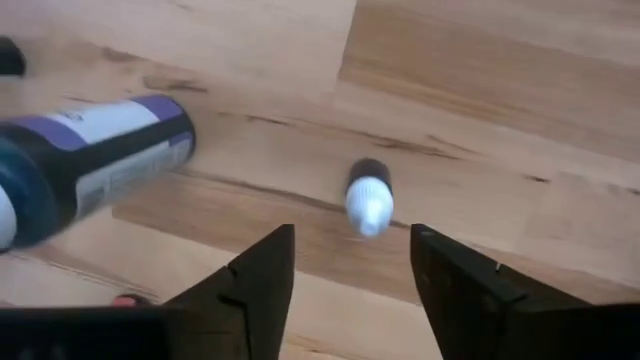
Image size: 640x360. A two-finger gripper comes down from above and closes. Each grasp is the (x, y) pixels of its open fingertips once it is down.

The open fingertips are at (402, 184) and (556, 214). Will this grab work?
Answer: No

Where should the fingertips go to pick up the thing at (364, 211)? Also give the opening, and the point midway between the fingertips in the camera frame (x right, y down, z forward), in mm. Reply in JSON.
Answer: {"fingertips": [[324, 184], [413, 190]], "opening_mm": 38, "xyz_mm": [18, 3, 139]}

